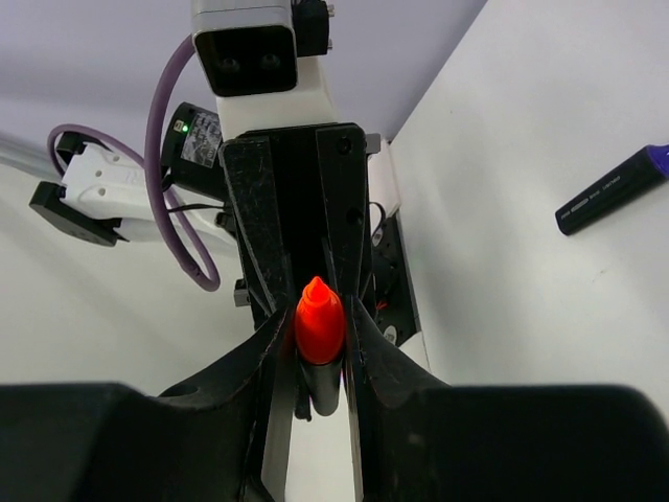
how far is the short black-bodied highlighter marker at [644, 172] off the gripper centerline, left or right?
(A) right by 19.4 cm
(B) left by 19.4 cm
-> (A) right by 19.4 cm
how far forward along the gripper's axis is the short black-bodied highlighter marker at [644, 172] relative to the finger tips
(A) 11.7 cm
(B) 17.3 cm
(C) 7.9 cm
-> (A) 11.7 cm
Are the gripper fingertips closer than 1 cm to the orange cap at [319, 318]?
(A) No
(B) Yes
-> (A) No
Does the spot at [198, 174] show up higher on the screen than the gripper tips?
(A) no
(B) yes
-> (B) yes
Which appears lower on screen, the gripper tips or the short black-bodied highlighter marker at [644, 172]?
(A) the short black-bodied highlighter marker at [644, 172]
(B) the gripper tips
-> (B) the gripper tips
